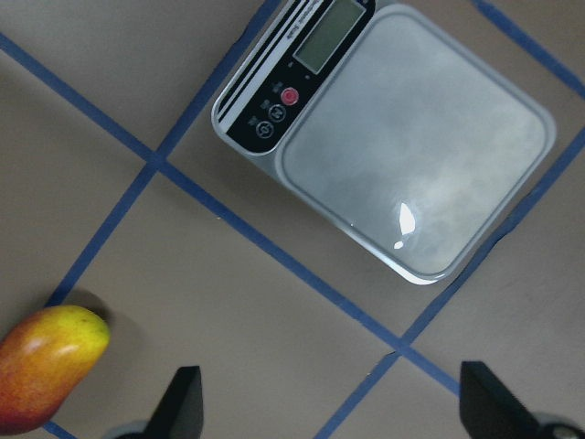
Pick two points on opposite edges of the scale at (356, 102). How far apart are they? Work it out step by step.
Physical span: about 20.0 cm
Edge pixels: (265, 33), (500, 212)
Apparent span = sqrt((500 - 265)^2 + (212 - 33)^2) = 295 px
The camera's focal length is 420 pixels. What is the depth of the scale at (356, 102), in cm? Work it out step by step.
Depth = focal length * physical span / apparent span = 420 * 20.0 / 295 = 28.5 cm
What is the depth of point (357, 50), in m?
0.274
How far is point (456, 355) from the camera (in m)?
0.340
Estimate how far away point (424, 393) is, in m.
0.345
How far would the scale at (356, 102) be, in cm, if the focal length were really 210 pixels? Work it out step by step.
Depth = focal length * physical span / apparent span = 210 * 20.0 / 295 = 14.2 cm
